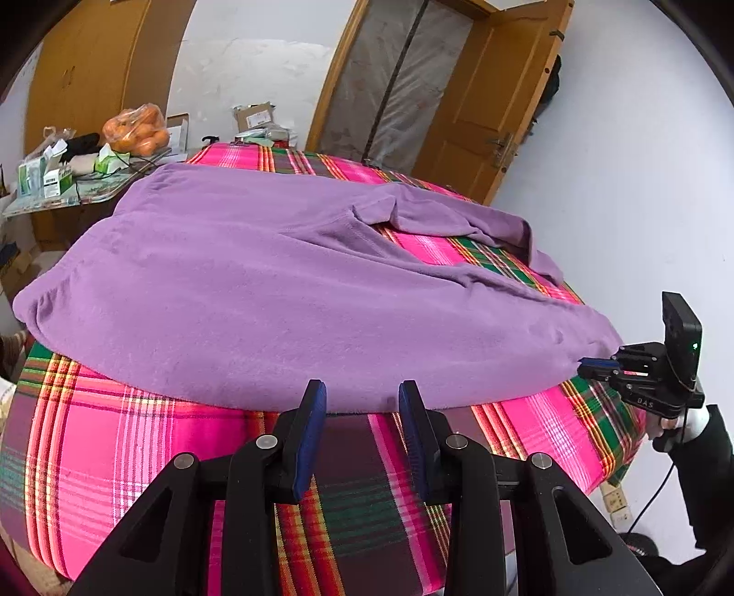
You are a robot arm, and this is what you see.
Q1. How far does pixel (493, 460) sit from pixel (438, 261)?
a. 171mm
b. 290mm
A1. b.

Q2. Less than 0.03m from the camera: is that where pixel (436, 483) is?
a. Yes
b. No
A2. b.

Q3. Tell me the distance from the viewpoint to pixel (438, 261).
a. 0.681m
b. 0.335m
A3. b.

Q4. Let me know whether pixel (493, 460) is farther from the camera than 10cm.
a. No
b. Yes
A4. a.

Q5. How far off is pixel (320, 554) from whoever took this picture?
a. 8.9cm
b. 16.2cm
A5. a.

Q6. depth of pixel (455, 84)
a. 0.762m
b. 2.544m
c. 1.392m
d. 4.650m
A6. c.

